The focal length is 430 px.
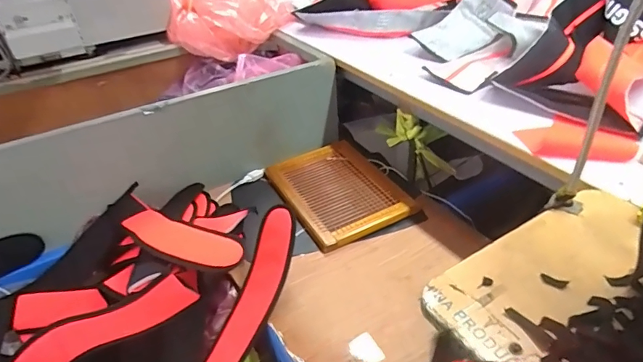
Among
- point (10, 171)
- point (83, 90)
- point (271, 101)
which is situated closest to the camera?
point (10, 171)

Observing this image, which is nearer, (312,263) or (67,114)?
(312,263)

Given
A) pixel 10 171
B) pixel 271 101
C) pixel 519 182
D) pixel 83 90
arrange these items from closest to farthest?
1. pixel 10 171
2. pixel 519 182
3. pixel 271 101
4. pixel 83 90

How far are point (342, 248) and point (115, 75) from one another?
0.764 metres

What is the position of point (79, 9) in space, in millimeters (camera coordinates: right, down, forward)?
(-672, -476, 1235)

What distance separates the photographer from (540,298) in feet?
1.512

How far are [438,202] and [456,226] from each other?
0.066 meters

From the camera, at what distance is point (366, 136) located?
1.260 meters

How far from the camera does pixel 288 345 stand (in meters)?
0.702

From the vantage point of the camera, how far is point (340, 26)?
3.803 feet

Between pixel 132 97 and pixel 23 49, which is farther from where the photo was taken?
pixel 132 97

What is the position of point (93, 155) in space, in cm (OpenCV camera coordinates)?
(-45.5, -5.1, 87.8)

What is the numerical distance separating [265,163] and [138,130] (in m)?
0.306

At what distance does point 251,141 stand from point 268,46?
1.139 ft

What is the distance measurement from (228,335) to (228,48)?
783mm

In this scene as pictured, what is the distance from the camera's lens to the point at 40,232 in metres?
0.888

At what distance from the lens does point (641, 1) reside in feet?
1.460

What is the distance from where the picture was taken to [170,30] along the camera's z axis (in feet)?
4.168

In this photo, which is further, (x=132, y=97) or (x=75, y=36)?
(x=132, y=97)

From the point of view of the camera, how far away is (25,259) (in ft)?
2.882

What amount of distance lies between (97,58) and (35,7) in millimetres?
282

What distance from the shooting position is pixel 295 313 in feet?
2.468

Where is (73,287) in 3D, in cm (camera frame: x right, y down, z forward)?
(-49.6, 21.4, 87.5)
